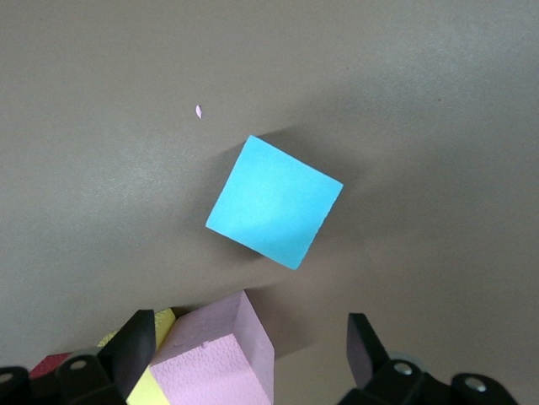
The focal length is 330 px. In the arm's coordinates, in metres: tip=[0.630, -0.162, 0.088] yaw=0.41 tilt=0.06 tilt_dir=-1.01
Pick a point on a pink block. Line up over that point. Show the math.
Pink block: pixel (221, 355)
Spot straight below the gripper: (258, 267)
Offset right in the image ≈ -0.022 m
Offset up in the image ≈ -0.035 m
Image right, in the arm's axes = (cos(yaw), sin(yaw)) = (cos(0.41), sin(0.41)) = (0.917, 0.399)
Image up, in the arm's axes = (-sin(yaw), cos(yaw)) = (-0.399, 0.917)
Move = offset right * image right + offset up * image up = -0.022 * (0.917, 0.399) + (-0.035) * (-0.399, 0.917) = (-0.006, -0.041) m
Goal = tip + move = (0.630, -0.162) + (-0.006, -0.041) = (0.624, -0.203) m
Length of the move = sqrt((-0.006)^2 + (-0.041)^2) = 0.041 m
Lined up before the move (within 0.02 m)? 0.041 >= 0.02, so no
